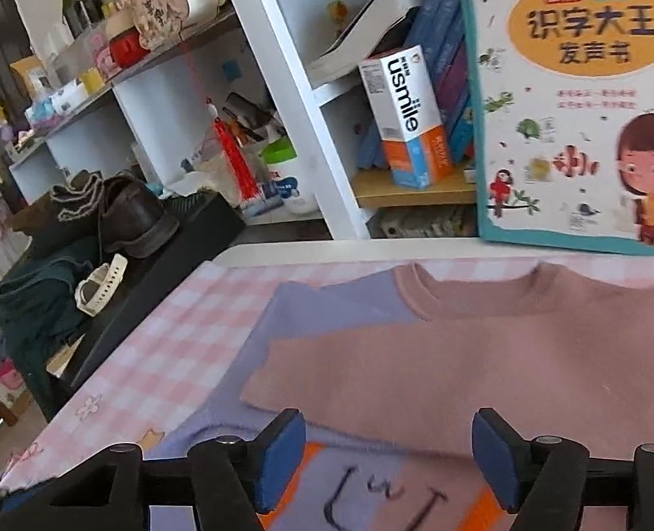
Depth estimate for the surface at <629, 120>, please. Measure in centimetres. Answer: 31.2cm.
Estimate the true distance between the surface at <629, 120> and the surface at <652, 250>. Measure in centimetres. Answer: 10.8cm.
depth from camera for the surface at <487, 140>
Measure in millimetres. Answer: 404mm.
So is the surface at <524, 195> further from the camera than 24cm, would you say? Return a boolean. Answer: True
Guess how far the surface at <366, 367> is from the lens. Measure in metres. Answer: 0.316m.
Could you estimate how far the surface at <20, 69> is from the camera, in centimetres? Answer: 105.5cm.
